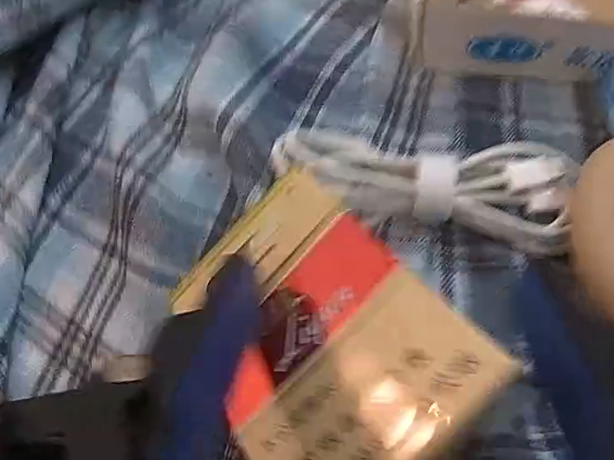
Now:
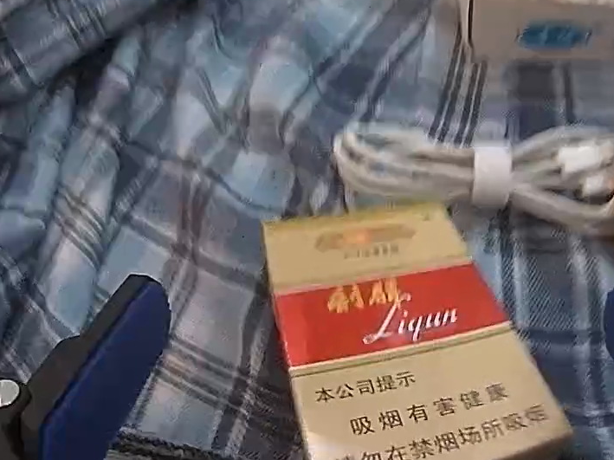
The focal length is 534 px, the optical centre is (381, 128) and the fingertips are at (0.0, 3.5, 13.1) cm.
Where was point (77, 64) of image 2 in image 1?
[17, 51]
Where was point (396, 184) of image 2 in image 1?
[334, 193]
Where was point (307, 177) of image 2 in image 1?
[242, 181]
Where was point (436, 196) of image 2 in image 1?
[376, 207]
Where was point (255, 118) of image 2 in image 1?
[193, 117]
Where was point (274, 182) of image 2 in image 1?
[209, 184]
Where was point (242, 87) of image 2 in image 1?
[182, 84]
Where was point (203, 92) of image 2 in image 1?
[142, 87]
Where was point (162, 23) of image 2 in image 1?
[106, 14]
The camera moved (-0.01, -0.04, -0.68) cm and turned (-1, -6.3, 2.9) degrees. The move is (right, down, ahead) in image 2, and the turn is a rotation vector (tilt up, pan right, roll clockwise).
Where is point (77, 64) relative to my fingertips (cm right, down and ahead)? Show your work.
Same point in image 1: (17, 51)
Lens distortion: too large to triangulate
Estimated depth ≈ 22.4 cm
Right of the camera ≈ -14.6 cm
Down from the camera ≈ -3.1 cm
Offset = (right, down, depth) − fingertips = (-14.6, -3.1, 22.4) − (0.0, 3.5, 13.1) = (-14.6, -6.6, 9.3) cm
If I closed now, would that point be between the fingertips? no
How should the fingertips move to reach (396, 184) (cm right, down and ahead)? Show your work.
Same point in image 1: (334, 193)
Lens distortion: small
Corrected for the turn = (334, 193) rotated by (1, 6.3, -2.9) degrees = (396, 184)
Parallax in x = 396 − 396 = 0 px, too small to triangulate
Estimated depth ≈ 17.6 cm
Right of the camera = (x − centre x) × depth / focal length = (396 − 381) × 17.6 / 534 = 0.5 cm
Down from the camera = (y − centre y) × depth / focal length = (184 − 128) × 17.6 / 534 = 1.8 cm
Offset = (right, down, depth) − fingertips = (0.5, 1.8, 17.6) − (0.0, 3.5, 13.1) = (0.5, -1.7, 4.5) cm
If I closed now, would that point be between the fingertips? no
